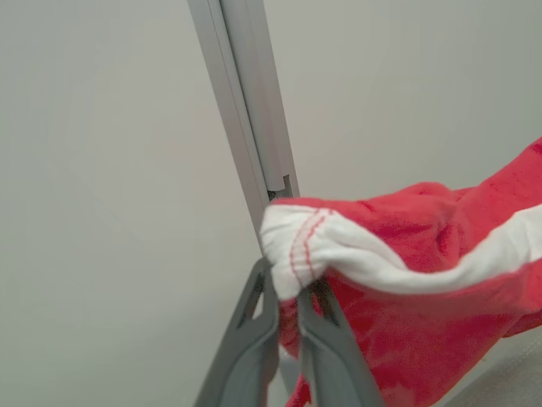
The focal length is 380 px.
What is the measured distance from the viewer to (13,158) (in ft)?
1.074

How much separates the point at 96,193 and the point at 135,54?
13.0cm

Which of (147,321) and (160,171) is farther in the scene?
(147,321)

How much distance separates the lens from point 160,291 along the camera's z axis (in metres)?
0.437

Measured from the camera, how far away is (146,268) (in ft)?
1.374

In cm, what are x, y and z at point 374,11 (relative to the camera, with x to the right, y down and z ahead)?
(12.0, -22.2, 45.6)

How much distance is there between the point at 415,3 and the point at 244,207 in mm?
328

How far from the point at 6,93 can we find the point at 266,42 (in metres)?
0.238

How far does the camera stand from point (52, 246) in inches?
14.24

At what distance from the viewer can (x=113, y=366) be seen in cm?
43.1

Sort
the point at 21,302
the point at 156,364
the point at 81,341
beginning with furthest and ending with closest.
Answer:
the point at 156,364 > the point at 81,341 > the point at 21,302

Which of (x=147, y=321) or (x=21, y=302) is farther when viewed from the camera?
(x=147, y=321)

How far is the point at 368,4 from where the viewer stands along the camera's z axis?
0.450 m

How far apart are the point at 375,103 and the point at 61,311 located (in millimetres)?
431

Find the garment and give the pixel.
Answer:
[458,256]

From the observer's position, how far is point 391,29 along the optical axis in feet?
1.558

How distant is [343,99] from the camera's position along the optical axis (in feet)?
1.540

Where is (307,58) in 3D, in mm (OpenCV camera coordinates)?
(41, -158, 433)
